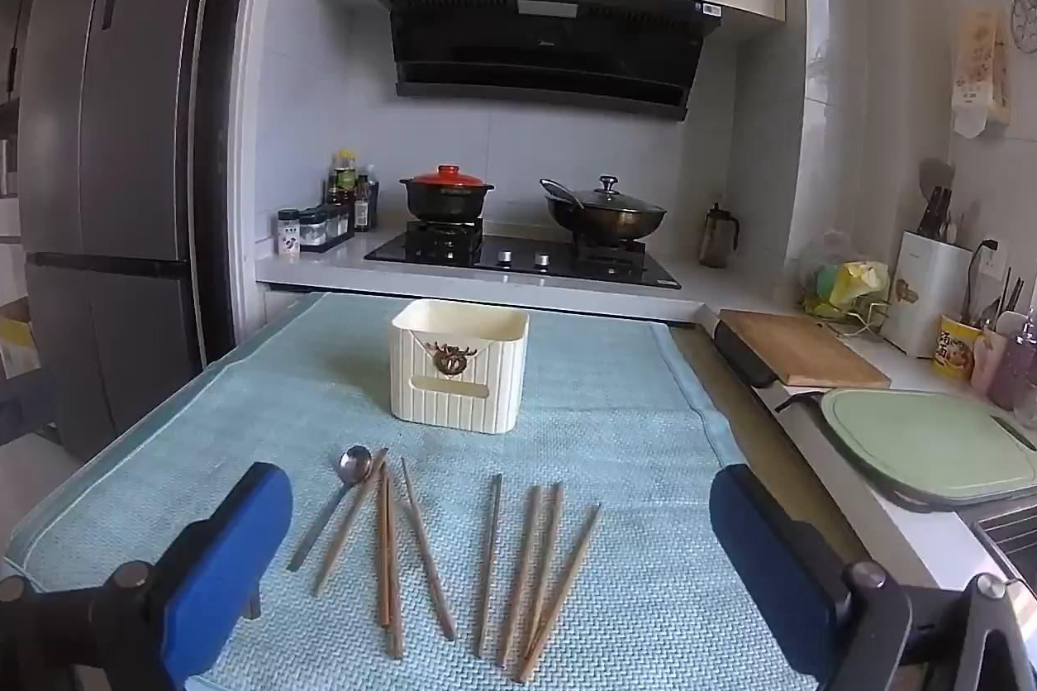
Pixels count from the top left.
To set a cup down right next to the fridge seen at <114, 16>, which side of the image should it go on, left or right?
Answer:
left
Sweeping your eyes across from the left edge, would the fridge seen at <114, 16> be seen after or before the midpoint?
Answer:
before
